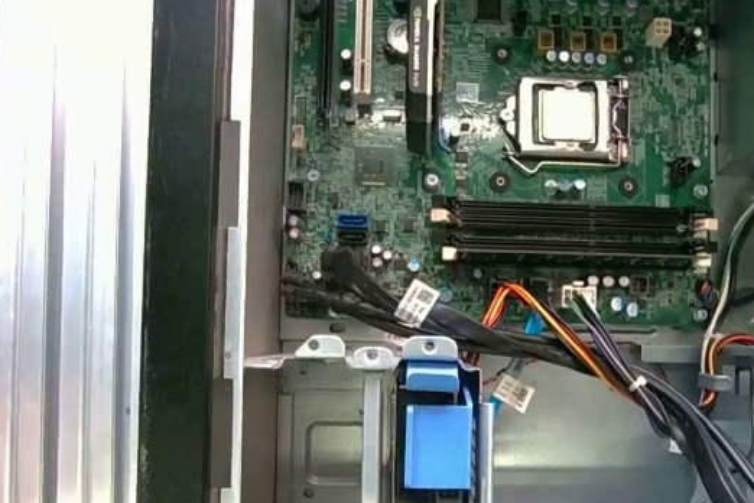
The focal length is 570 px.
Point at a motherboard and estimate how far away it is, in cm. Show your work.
Position in the image: (494, 127)
Opposite edges: (288, 151), (708, 151)
Span in pixels = 708 - 288 = 420 px
Actual span ≈ 24.4 cm
Depth = focal length * actual span / span in pixels = 570 * 24.4 / 420 = 33.1 cm
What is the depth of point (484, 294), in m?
0.323
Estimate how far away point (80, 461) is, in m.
0.323
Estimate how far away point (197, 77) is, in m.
0.161
